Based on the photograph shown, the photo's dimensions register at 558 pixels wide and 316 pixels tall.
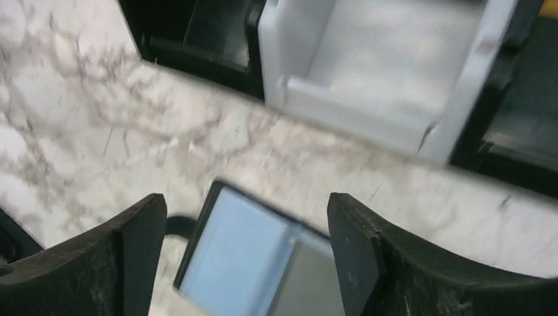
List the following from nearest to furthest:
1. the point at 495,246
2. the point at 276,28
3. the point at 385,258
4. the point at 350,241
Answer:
the point at 385,258 < the point at 350,241 < the point at 276,28 < the point at 495,246

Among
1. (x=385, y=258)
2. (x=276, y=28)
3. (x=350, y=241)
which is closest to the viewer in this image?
(x=385, y=258)

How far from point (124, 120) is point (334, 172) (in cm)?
20.6

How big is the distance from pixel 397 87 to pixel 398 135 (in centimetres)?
5.2

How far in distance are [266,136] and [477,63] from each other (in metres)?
0.160

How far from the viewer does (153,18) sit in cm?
28.1

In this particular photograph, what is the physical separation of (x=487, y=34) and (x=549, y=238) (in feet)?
0.443

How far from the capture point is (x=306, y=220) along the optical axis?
278 millimetres

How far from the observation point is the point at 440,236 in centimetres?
24.5

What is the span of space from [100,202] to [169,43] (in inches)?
6.89

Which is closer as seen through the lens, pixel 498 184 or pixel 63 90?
pixel 498 184

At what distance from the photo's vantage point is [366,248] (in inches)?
3.75

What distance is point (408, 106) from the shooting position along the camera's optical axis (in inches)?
10.03

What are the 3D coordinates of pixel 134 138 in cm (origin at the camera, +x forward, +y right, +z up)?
(34.0, -13.5, 1.8)

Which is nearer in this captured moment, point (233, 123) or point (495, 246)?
point (495, 246)

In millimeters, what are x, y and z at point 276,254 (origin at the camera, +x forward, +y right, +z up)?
(274, -2, -71)

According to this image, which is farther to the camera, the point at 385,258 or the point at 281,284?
the point at 281,284

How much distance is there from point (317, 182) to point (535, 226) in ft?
0.450

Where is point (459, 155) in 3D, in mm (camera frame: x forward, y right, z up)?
(208, 99, 1)

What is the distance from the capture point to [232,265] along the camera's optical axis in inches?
11.20

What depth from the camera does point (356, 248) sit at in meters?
0.106

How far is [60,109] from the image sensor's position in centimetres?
37.8

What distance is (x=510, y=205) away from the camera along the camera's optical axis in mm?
232
